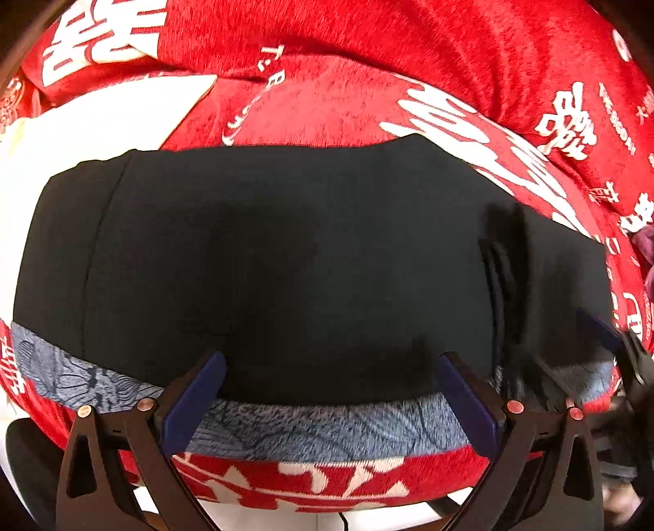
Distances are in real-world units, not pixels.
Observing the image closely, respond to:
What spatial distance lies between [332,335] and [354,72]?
1.082ft

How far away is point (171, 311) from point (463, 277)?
0.571 ft

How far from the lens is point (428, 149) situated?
0.520ft

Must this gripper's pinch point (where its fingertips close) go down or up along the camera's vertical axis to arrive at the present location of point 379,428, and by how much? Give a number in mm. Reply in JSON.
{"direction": "down", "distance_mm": 53}

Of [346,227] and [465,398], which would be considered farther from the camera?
[346,227]

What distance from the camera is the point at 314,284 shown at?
0.131 meters

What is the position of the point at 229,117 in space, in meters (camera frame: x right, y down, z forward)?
(-0.113, -0.182, 0.227)

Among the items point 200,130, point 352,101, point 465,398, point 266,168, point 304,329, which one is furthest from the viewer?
point 352,101

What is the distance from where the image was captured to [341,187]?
0.480 feet

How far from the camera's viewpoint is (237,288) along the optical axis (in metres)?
0.127

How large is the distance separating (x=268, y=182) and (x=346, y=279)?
0.251ft

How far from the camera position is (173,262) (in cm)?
12.6

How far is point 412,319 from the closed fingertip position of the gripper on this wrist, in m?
0.048

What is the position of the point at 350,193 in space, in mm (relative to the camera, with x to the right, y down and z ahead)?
(13, -51, 145)

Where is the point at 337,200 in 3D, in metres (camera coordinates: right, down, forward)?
(0.005, -0.046, 0.144)

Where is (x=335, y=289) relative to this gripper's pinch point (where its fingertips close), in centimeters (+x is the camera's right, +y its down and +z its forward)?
(0.4, -2.9, 0.1)

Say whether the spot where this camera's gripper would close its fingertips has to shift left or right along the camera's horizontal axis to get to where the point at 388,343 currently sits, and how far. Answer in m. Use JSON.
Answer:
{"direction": "right", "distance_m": 0.032}

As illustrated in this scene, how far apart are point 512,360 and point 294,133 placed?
0.820ft

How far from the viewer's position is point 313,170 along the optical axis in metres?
0.149

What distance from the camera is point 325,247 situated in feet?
0.448

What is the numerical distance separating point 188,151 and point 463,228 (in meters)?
0.205

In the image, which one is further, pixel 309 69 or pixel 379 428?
pixel 309 69

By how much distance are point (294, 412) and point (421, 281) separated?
103mm

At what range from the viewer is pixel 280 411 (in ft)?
0.403

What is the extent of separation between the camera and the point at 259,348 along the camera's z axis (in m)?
0.120

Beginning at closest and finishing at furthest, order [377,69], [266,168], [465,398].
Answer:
[465,398] → [266,168] → [377,69]
